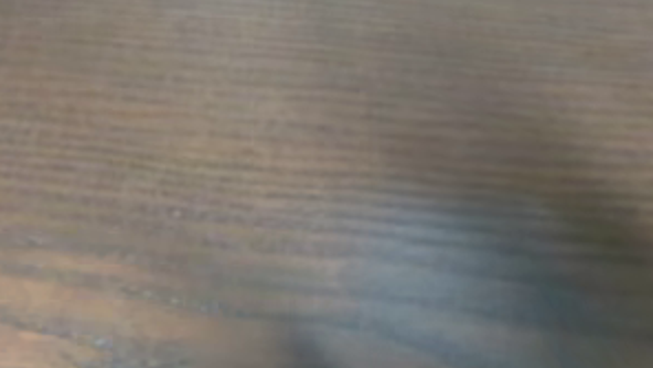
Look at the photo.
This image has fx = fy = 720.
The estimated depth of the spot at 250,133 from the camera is 226 mm.
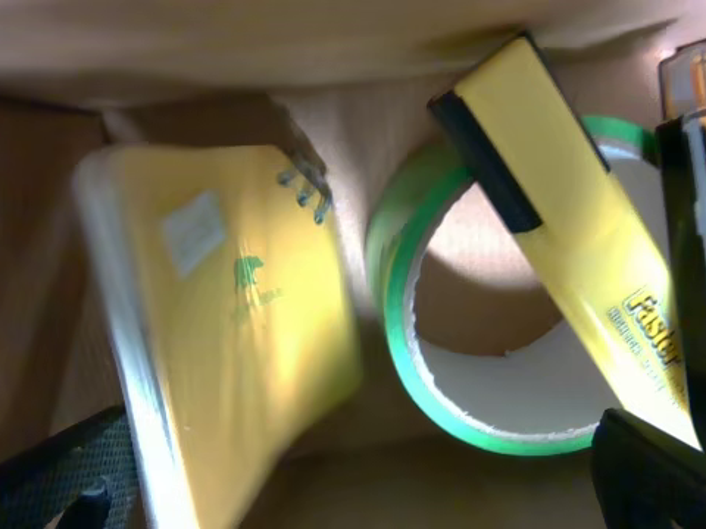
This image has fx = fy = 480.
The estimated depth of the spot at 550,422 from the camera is 125 mm.
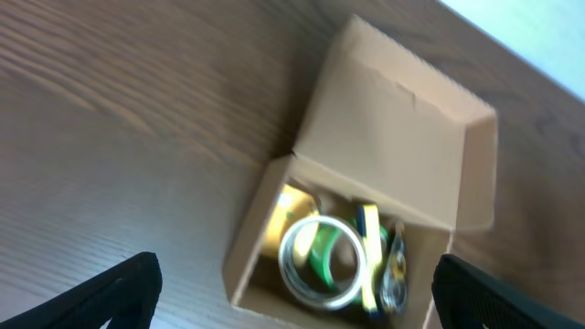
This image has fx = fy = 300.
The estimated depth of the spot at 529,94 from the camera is 498 mm.
